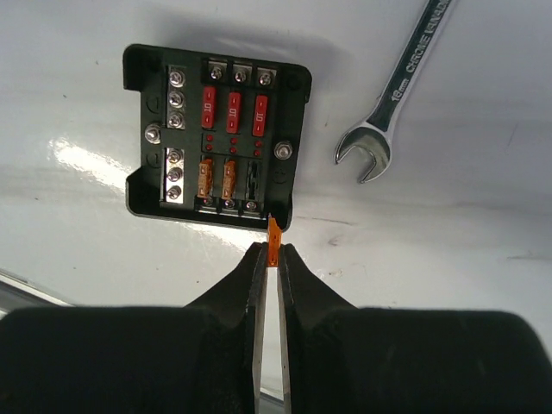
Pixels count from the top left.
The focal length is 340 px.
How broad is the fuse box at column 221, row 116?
about 8.4 cm
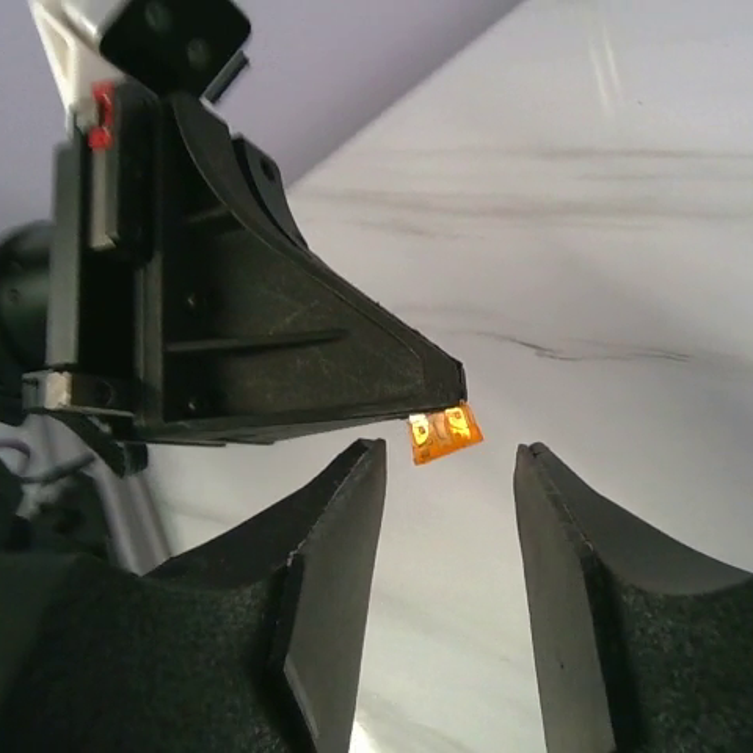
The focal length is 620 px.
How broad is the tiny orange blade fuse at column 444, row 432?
about 1.1 cm
